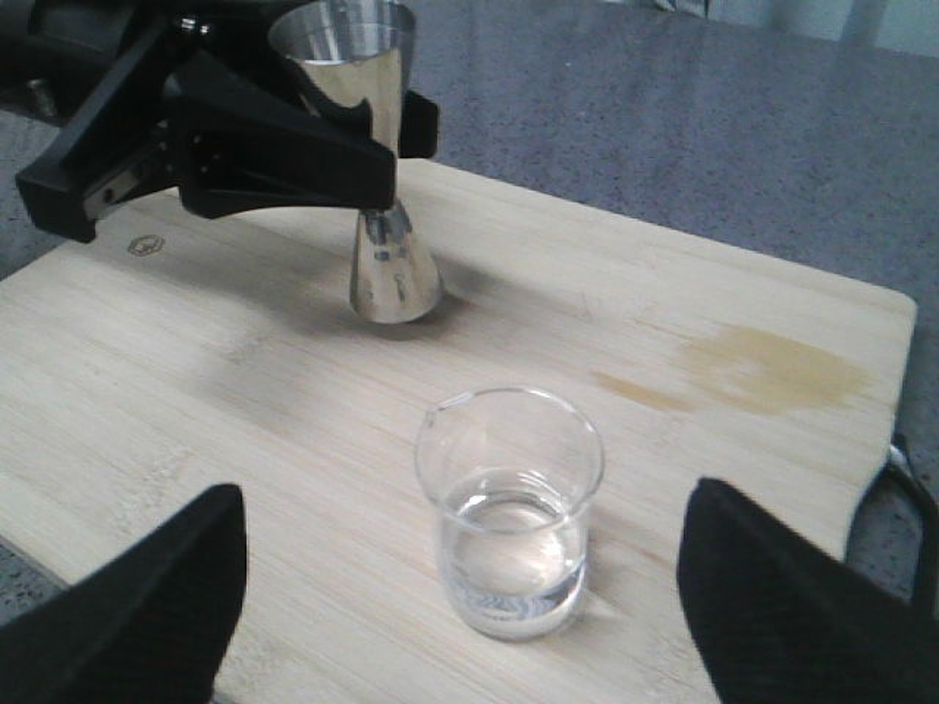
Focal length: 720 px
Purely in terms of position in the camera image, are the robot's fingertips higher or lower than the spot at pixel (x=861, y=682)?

higher

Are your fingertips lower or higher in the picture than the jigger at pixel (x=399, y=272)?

lower

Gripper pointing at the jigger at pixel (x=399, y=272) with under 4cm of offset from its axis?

yes

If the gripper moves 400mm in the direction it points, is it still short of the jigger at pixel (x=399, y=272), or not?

no

